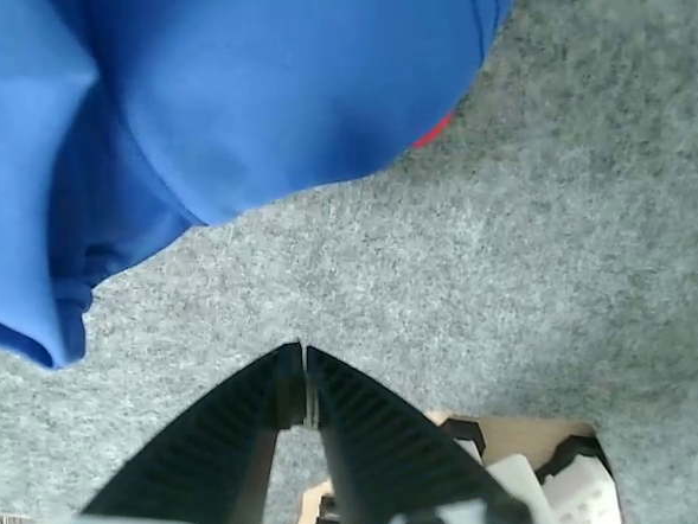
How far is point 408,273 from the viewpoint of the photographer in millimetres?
193

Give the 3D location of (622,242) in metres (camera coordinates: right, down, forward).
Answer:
(0.098, -0.007, 0.194)

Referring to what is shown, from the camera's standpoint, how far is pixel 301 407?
120mm

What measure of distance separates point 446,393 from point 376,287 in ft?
0.17

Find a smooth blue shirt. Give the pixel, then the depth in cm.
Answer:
(231,113), 11.0 cm

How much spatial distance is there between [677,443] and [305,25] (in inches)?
9.10

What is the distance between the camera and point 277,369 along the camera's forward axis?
119 millimetres

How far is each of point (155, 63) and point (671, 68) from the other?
0.16 m

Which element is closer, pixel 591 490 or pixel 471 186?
pixel 471 186

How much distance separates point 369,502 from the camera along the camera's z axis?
0.08m

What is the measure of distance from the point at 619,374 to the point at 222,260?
0.530 feet

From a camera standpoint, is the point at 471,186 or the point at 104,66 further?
the point at 471,186

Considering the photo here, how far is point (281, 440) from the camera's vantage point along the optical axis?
223 millimetres

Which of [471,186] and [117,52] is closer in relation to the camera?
[117,52]

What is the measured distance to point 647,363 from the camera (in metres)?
0.21

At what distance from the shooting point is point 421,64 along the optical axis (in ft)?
0.39

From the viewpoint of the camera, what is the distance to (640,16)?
165mm

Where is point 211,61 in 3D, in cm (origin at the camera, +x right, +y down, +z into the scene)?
(-2.6, -3.8, 10.0)
